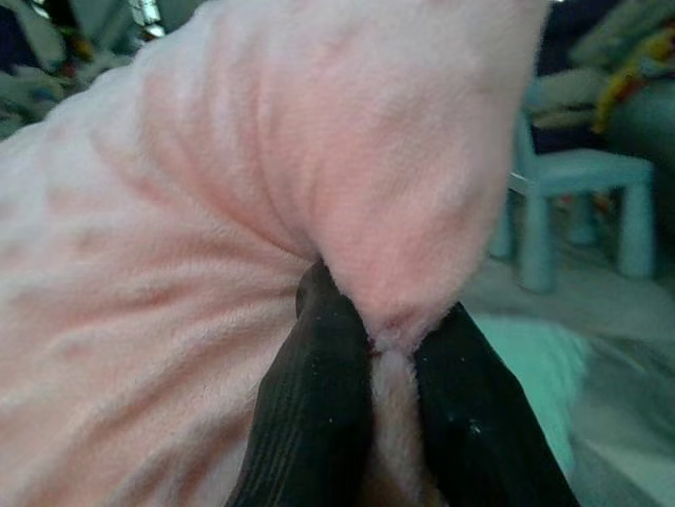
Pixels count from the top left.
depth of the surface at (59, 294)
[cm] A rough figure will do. 10
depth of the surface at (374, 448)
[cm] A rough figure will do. 6
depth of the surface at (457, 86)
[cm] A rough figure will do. 7
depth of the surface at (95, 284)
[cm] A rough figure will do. 10
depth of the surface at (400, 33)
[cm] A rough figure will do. 8
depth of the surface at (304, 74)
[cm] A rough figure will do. 8
